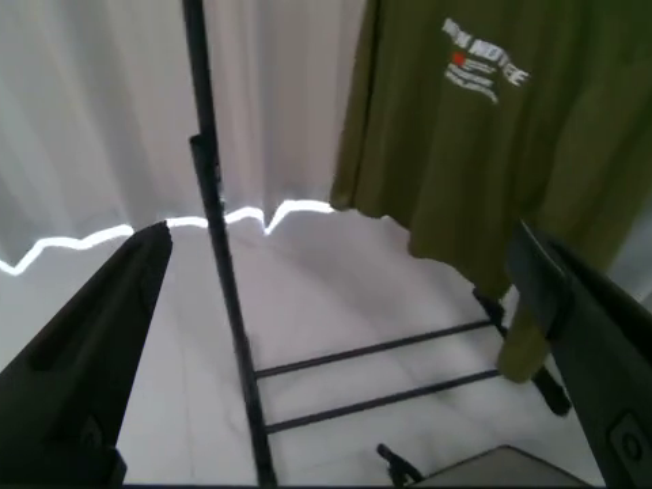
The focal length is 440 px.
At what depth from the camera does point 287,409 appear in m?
1.053

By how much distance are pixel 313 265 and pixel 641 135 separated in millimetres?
984

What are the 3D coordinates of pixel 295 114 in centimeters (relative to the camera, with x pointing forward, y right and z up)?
(131.2, -9.3, 38.8)

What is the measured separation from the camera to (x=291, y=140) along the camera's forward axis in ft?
4.497

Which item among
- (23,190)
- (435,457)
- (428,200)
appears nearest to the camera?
(428,200)

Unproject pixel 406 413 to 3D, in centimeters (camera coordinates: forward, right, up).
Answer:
(106.3, 19.4, -41.0)

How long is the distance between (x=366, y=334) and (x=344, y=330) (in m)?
0.061

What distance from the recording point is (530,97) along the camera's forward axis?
55.2 cm

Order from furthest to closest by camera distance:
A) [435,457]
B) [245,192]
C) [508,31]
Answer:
[245,192] > [435,457] > [508,31]

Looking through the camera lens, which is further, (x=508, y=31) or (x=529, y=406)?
(x=529, y=406)

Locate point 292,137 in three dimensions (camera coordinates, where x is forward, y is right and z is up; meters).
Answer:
(1.365, -0.105, 0.332)

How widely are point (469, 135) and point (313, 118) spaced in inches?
31.12

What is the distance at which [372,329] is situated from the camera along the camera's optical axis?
1.226 metres

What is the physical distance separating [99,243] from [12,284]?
27.2cm

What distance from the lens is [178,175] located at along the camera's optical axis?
1.340 m

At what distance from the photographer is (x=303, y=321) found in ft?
4.055

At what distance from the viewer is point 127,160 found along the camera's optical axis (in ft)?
4.050

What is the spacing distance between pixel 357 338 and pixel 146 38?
0.939 m

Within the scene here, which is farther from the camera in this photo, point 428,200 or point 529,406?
point 529,406

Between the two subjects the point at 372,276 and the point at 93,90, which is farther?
the point at 372,276

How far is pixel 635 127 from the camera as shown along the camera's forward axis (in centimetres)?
50.5

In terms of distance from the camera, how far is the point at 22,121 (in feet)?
3.486

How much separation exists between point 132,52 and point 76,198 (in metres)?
0.479
